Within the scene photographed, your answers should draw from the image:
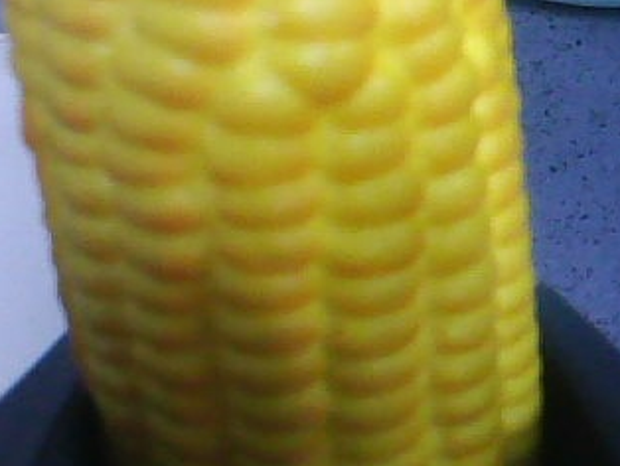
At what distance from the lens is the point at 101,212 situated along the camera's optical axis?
0.265 ft

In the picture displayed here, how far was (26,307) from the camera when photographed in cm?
35.1

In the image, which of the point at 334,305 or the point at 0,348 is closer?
the point at 334,305

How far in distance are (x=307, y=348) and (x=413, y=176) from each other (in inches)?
0.64

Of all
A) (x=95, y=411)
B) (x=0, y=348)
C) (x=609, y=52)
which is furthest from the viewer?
(x=609, y=52)

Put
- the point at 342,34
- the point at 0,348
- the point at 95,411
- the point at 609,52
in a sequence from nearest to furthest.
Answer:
the point at 342,34, the point at 95,411, the point at 0,348, the point at 609,52

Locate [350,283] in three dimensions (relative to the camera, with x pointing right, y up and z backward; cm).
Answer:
(0.3, -0.4, -7.8)

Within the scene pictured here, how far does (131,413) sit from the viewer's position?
0.295 feet

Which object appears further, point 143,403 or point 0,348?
point 0,348

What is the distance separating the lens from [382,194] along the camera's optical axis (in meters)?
0.076

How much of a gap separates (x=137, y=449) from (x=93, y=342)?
1.0 cm

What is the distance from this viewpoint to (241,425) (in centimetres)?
8.4

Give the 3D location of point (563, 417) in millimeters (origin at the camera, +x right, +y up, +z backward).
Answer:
(23, -17, -91)

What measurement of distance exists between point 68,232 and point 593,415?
0.158 ft

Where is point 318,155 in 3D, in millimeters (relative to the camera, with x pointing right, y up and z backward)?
(1, 6, -73)

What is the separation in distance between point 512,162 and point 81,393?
45 millimetres

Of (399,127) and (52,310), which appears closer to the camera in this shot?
(399,127)

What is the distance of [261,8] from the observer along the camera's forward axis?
0.226 ft

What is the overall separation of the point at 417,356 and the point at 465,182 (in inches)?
0.59

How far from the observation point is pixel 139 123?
74 millimetres

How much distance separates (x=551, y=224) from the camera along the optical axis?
1.120 feet

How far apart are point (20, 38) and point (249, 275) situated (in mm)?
27

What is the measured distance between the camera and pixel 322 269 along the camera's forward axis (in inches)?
3.04
